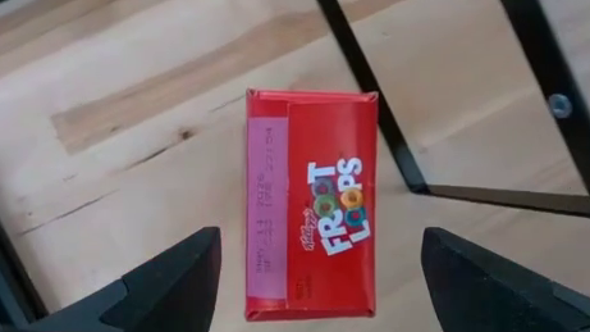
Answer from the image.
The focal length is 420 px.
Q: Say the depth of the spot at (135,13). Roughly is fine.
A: 0.24 m
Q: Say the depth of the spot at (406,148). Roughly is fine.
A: 0.26 m
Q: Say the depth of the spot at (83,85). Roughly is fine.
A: 0.24 m
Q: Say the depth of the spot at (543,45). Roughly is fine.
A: 0.11 m
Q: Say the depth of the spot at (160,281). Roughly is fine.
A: 0.07 m
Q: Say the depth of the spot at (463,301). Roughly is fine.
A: 0.09 m
